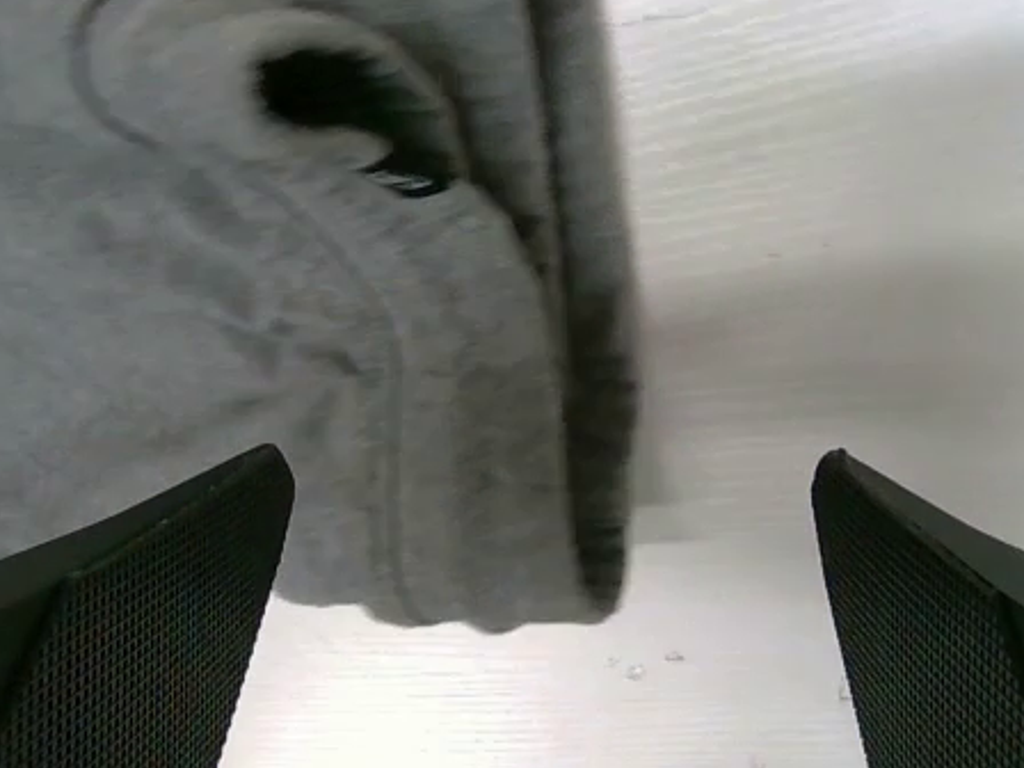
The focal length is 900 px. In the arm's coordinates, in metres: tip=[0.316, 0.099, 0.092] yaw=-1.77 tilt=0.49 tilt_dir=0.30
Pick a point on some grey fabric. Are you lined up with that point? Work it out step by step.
Grey fabric: pixel (145, 261)
Spot straight below the gripper: (643, 288)
Error right in the image ≈ -0.136 m
Error up in the image ≈ -0.003 m
Image right, in the arm's axes = (cos(yaw), sin(yaw)) = (cos(-1.77), sin(-1.77)) = (-0.198, -0.980)
Image up, in the arm's axes = (-sin(yaw), cos(yaw)) = (0.980, -0.198)
Move = error right · image right + error up · image up = -0.136 · (-0.198, -0.980) + (-0.003) · (0.980, -0.198) = (0.024, 0.134) m
Goal = tip + move = (0.316, 0.099) + (0.024, 0.134) = (0.340, 0.233) m
Distance to move = √(0.024² + 0.134²) = 0.136 m
Lined up (within 0.02 m)? 0.136 ≥ 0.02, so no
